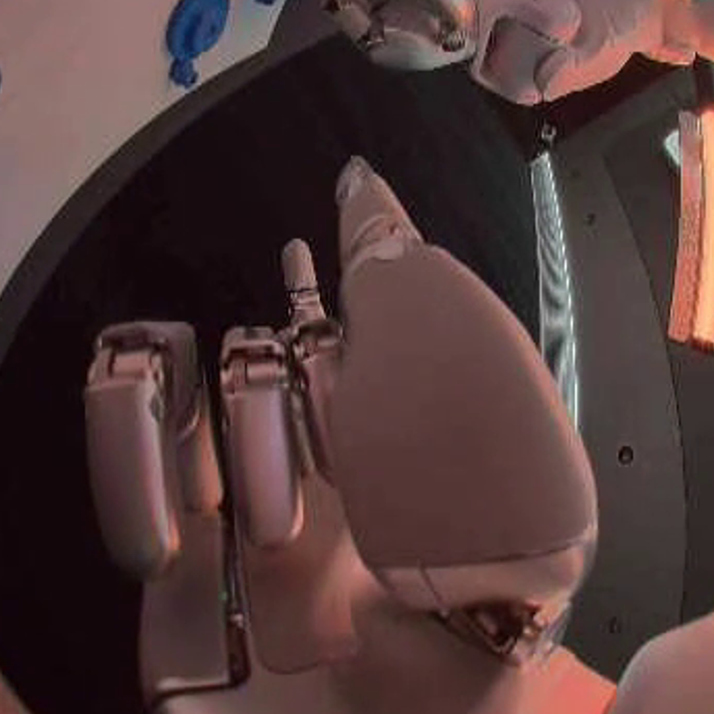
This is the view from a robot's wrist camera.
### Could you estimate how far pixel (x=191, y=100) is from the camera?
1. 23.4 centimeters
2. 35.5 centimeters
1

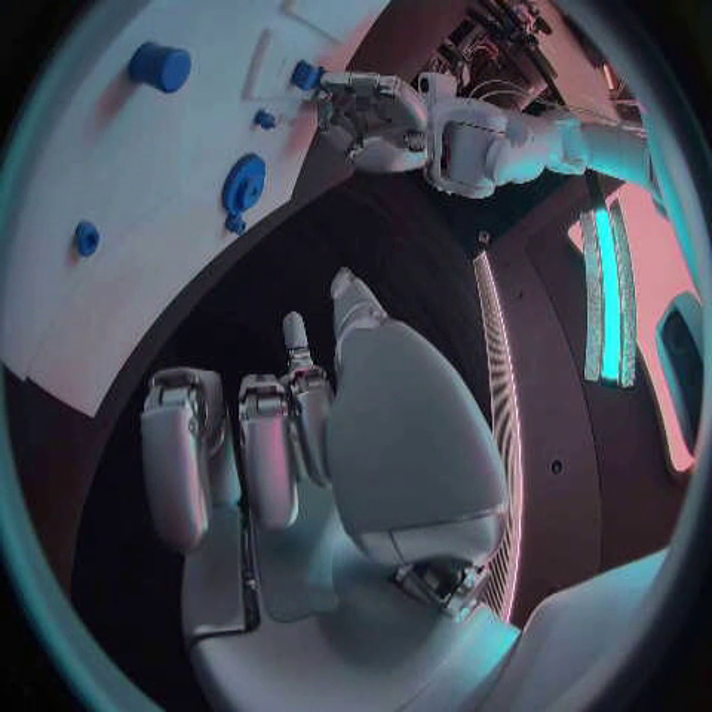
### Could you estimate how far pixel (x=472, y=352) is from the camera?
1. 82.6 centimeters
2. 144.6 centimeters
2

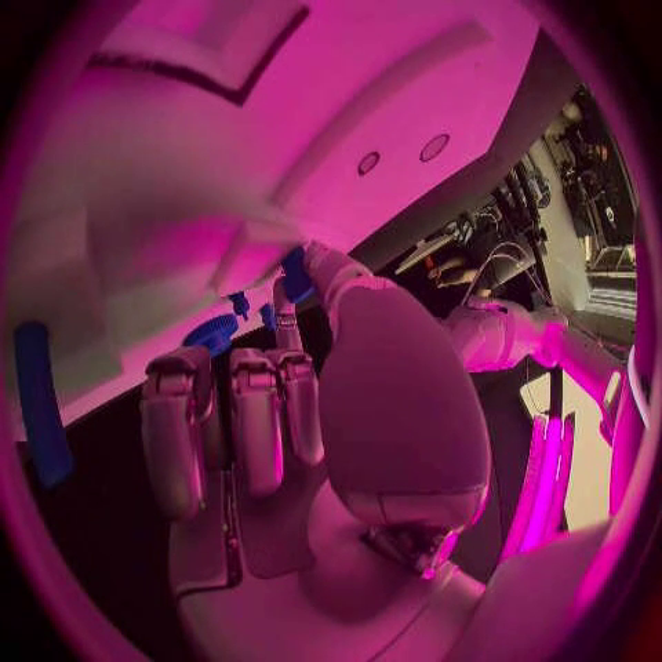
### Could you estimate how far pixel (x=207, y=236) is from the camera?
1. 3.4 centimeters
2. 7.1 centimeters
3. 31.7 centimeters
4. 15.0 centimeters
2

